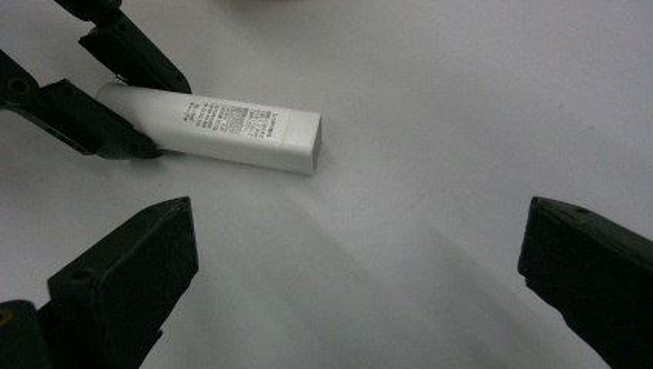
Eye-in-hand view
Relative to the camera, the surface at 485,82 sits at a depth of 6.2 in.
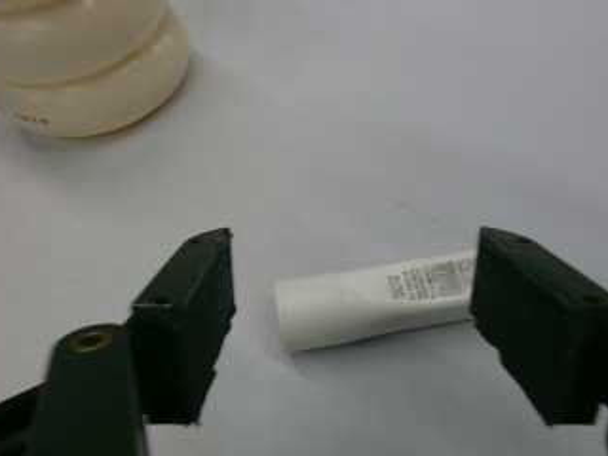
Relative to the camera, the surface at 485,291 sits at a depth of 3.5 in.
